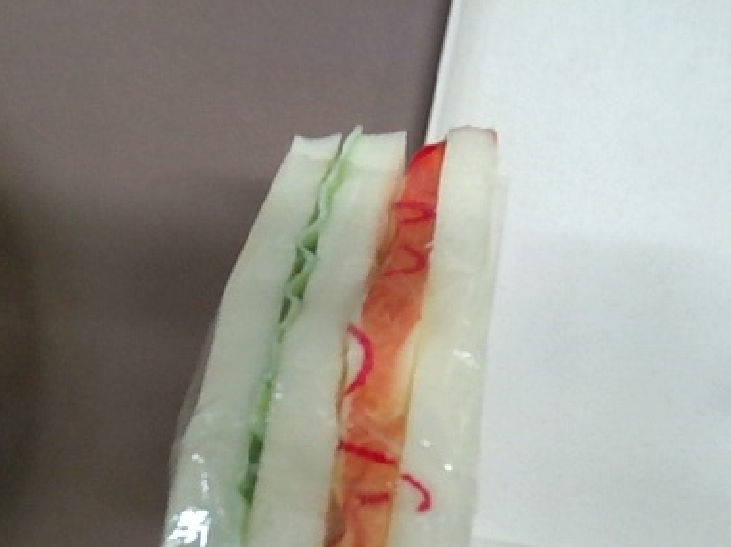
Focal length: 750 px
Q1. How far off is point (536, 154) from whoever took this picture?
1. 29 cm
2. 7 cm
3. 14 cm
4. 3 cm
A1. 1

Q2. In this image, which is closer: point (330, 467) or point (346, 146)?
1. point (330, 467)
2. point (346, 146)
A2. 1

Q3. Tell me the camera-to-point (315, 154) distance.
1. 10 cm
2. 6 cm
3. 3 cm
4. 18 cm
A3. 4

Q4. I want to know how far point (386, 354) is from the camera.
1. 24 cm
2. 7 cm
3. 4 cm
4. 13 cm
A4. 4

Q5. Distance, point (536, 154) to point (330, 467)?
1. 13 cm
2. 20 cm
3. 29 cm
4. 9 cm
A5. 2

